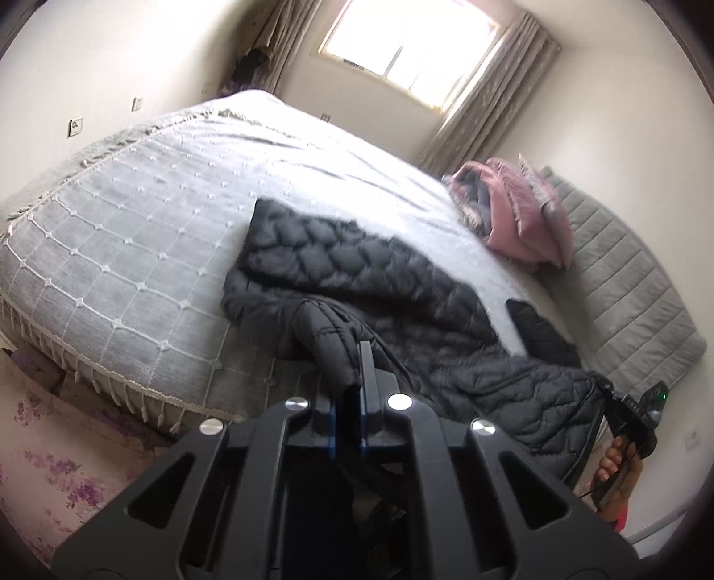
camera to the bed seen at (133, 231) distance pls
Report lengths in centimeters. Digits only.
33.4
